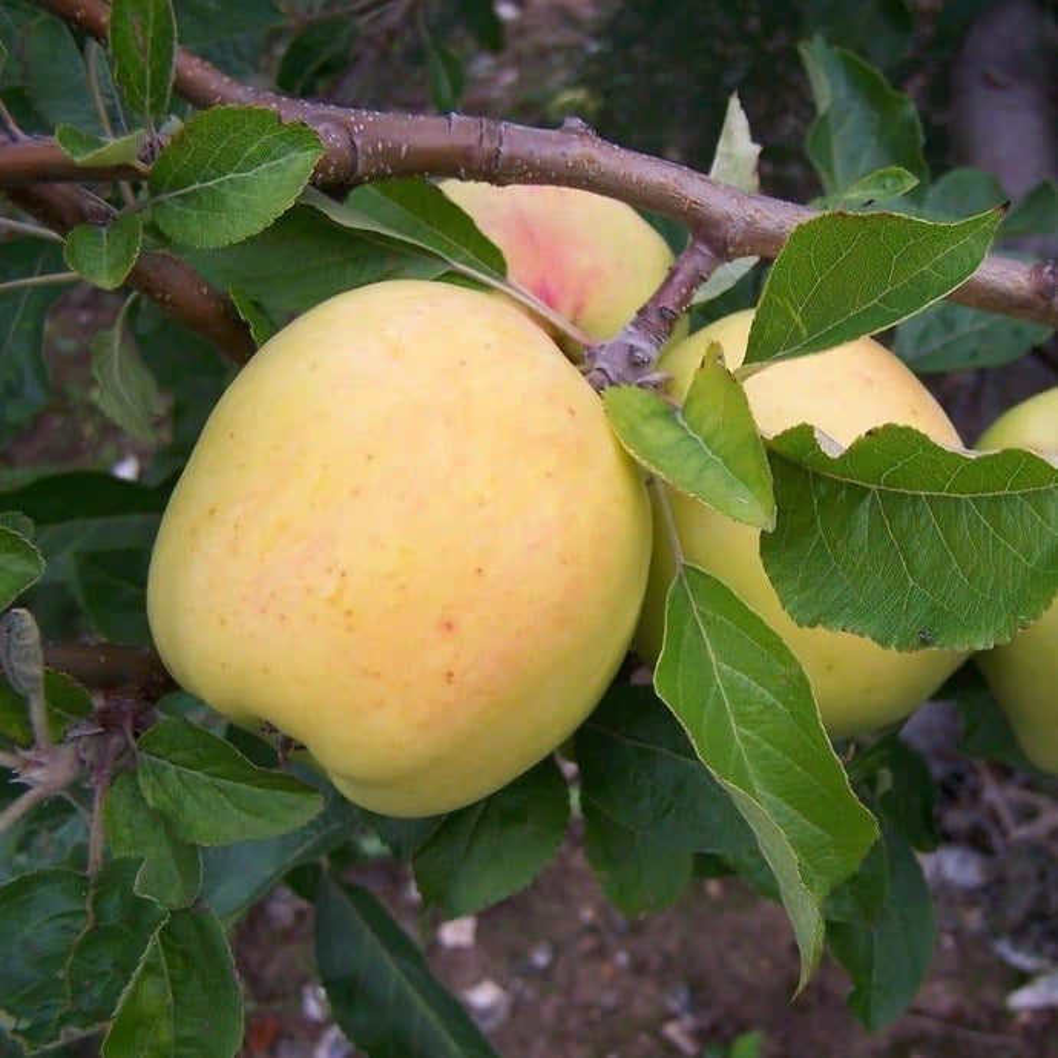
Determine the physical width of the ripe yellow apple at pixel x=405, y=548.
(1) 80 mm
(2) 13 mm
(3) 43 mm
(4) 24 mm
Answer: (1) 80 mm
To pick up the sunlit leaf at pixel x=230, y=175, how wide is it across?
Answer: 20 mm
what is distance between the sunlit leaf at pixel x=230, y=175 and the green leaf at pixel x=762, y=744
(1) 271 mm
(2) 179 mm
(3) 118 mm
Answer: (3) 118 mm
